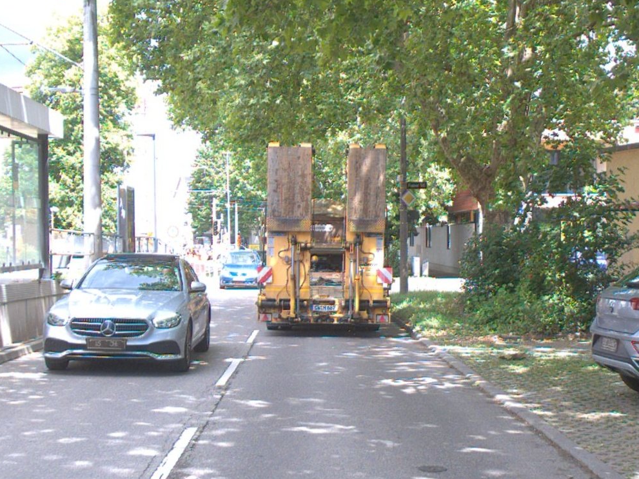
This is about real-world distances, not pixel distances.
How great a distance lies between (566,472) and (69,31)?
73.7 metres

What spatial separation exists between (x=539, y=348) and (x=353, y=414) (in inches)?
295

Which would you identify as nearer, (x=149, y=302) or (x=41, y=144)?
(x=149, y=302)

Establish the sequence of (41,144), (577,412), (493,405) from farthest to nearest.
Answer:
(41,144) → (493,405) → (577,412)

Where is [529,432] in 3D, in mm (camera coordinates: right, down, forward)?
(1903, 1663, 9360)

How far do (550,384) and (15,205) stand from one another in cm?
896

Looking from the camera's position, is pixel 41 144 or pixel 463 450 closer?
pixel 463 450

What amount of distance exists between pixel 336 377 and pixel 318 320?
5776 millimetres

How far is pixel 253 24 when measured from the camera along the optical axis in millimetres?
11156

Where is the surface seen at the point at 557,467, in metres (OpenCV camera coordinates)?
(1.79, 1.64, 7.78)

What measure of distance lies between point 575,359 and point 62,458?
905 centimetres

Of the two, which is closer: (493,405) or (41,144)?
(493,405)

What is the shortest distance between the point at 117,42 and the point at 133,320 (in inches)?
559

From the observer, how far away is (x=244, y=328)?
22.6 meters

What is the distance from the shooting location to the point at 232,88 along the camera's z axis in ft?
70.3

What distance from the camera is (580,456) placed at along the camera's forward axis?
8130 mm

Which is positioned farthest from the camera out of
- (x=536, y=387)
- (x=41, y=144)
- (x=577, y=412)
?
(x=41, y=144)

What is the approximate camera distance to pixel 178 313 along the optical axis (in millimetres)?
13877

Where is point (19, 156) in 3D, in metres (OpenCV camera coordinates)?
(-4.83, -1.26, 16.88)

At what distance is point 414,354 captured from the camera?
16818 millimetres

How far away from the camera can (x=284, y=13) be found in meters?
11.1

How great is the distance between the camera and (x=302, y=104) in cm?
2709

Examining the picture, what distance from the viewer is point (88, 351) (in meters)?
13.6
